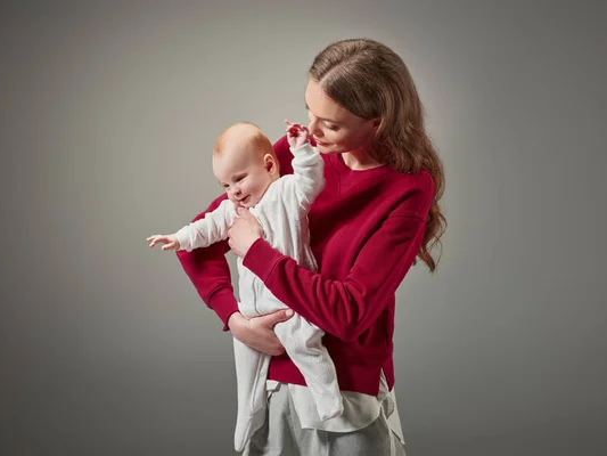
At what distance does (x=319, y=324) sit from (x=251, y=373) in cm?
33

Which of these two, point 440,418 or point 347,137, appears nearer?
point 347,137

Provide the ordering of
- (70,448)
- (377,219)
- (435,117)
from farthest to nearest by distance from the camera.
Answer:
(435,117)
(70,448)
(377,219)

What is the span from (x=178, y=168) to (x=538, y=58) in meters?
2.10

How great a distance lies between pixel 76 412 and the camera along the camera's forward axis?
14.9 ft

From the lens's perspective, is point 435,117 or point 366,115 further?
point 435,117

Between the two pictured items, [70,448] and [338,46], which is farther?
[70,448]

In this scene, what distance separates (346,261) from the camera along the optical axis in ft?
7.95

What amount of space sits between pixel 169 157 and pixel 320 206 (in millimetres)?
2923

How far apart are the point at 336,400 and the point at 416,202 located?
1.80 feet

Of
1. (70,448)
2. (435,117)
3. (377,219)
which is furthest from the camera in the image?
(435,117)

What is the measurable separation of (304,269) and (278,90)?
2.95 meters

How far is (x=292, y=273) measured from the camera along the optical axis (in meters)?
2.33

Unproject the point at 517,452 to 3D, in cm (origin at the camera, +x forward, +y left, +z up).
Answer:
(414, -94, -99)

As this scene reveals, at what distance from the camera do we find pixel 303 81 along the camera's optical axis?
5.21 m

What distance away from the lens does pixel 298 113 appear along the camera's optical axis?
5.07 m

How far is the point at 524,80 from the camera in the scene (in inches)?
204

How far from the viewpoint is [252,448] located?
261cm

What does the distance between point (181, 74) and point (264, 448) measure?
3.18 meters

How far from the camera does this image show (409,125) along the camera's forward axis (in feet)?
8.14

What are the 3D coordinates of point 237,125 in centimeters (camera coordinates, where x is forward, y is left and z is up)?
(257, 18, 28)

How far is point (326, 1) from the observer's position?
520 centimetres

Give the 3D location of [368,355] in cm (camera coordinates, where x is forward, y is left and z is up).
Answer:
(250, -17, -34)
